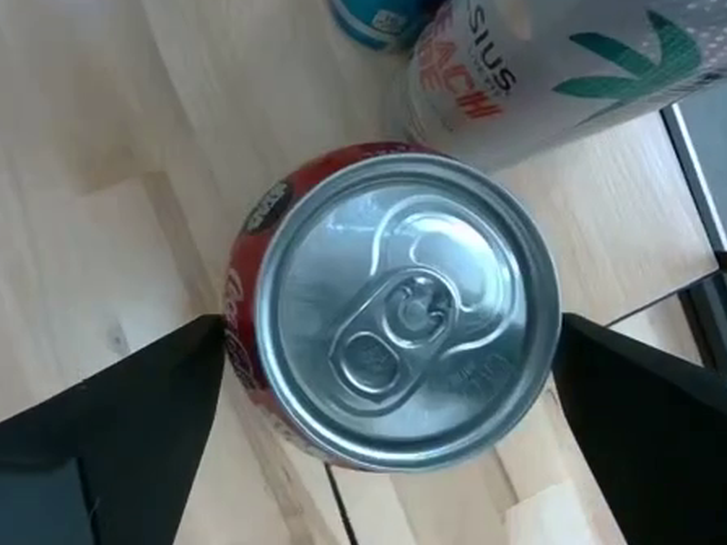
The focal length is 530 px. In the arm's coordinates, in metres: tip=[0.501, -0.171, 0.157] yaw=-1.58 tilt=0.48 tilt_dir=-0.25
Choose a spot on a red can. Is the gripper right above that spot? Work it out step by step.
Red can: pixel (391, 329)
Where the gripper would land: (398, 341)
Error right in the picture: about -0.005 m
Error up in the picture: about 0.003 m
Picture right, in the arm's axes = (cos(yaw), sin(yaw)) = (cos(-1.58), sin(-1.58)) = (-0.009, -1.000)
Picture up, in the arm's axes = (-sin(yaw), cos(yaw)) = (1.000, -0.009)
Move = error right * picture right + error up * picture up = -0.005 * (-0.009, -1.000) + 0.003 * (1.000, -0.009) = (0.003, 0.005) m
Target = tip + move = (0.501, -0.171) + (0.003, 0.005) = (0.504, -0.166) m
Distance to move = sqrt(0.003^2 + 0.005^2) = 0.006 m
Lined up (within 0.02 m)? 0.006 < 0.02, so yes
